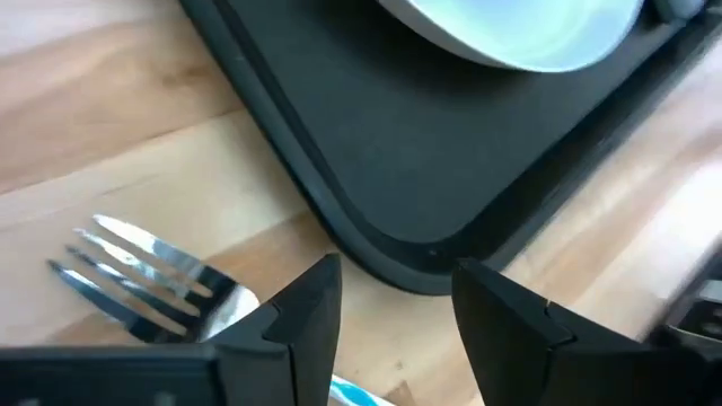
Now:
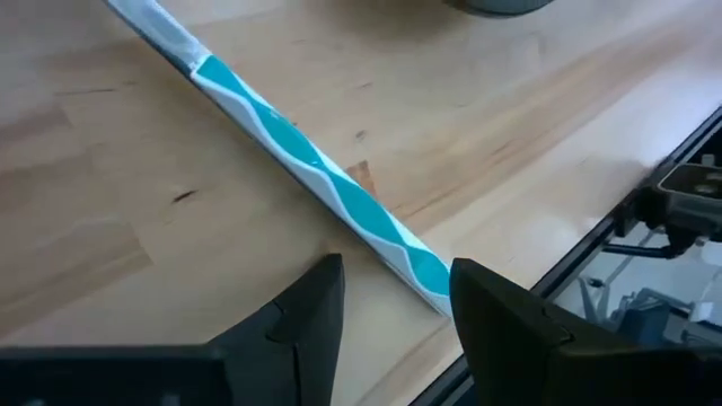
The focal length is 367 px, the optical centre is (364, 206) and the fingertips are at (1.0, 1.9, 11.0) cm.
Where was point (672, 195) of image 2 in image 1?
[685, 335]
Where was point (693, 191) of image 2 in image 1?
[701, 331]
